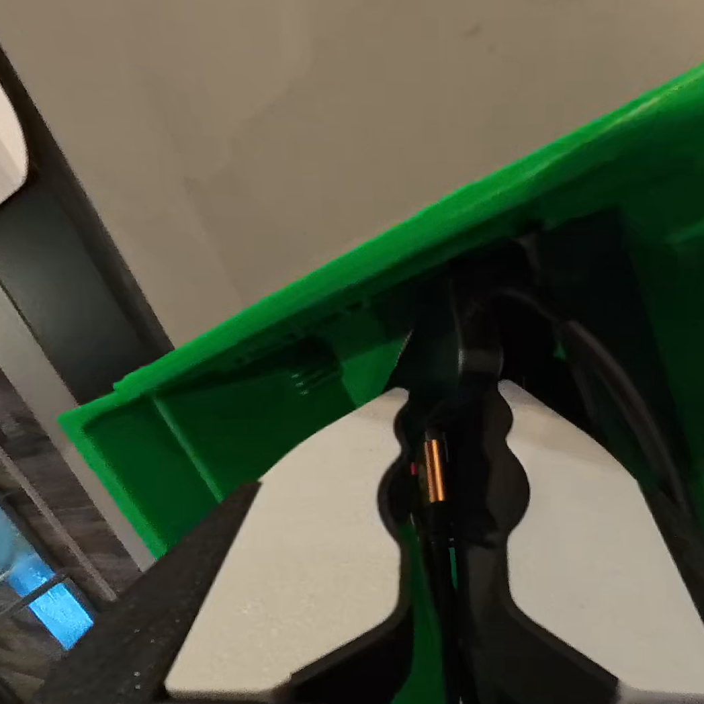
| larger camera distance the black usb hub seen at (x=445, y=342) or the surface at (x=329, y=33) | The surface at (x=329, y=33). |
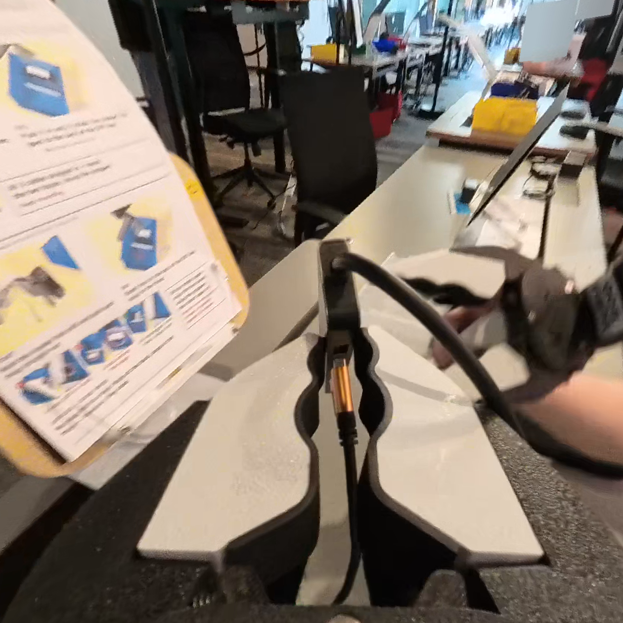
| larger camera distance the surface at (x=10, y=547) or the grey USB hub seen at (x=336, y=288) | The surface at (x=10, y=547). |
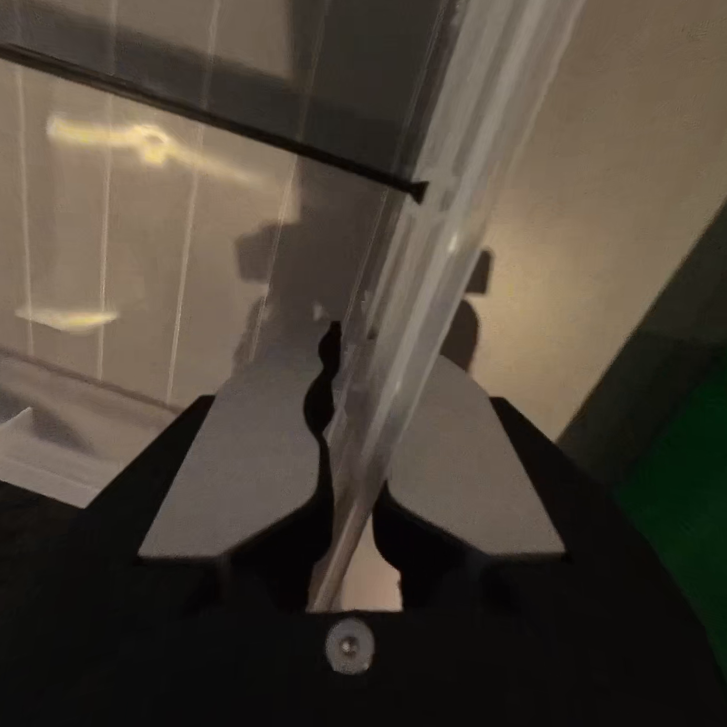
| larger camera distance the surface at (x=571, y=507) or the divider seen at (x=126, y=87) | The divider seen at (x=126, y=87). |
